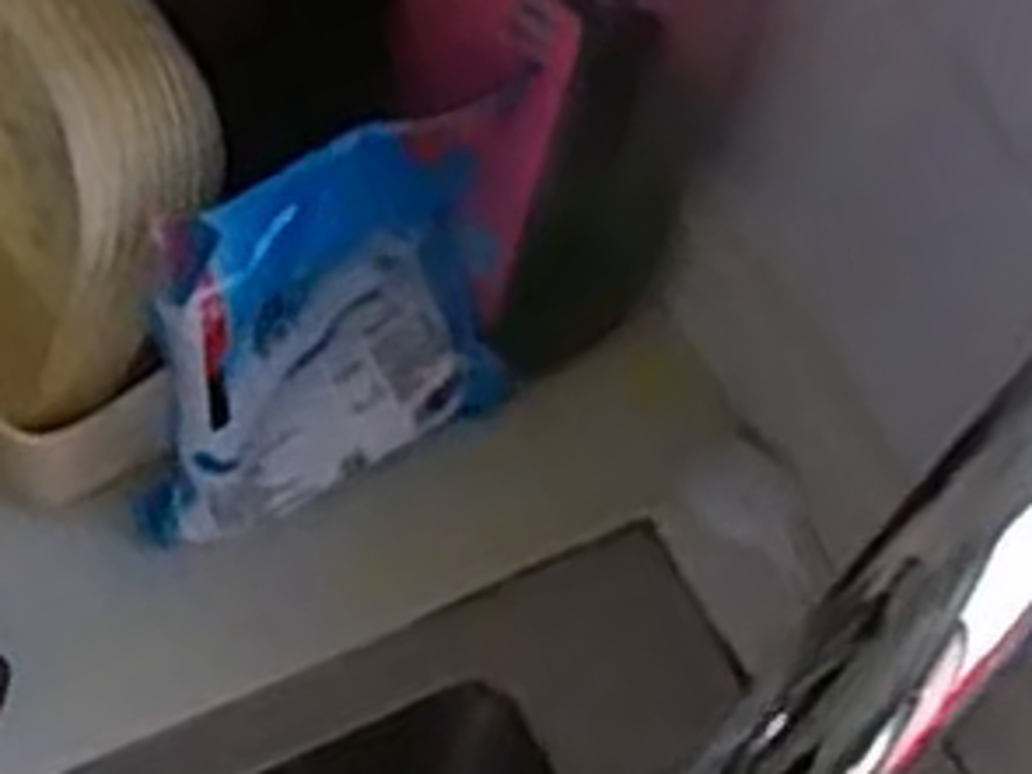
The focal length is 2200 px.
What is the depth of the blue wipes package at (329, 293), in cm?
62.3
